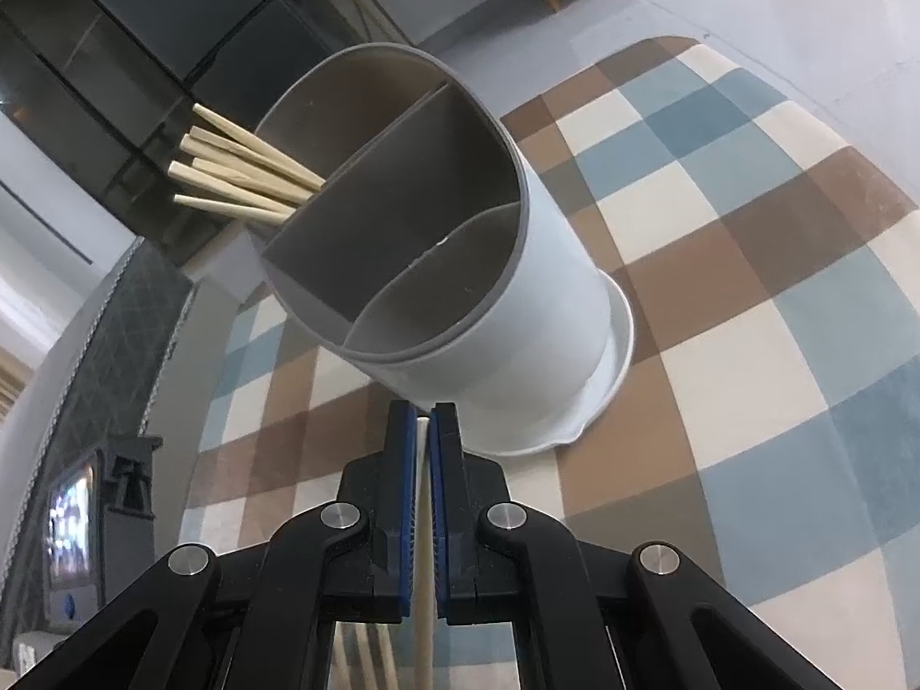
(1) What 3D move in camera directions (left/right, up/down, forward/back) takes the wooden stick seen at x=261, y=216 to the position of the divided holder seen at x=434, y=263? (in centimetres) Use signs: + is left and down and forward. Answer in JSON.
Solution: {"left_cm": -7.2, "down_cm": 2.1, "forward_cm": -2.2}
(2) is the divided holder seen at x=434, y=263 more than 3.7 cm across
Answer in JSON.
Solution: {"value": true}
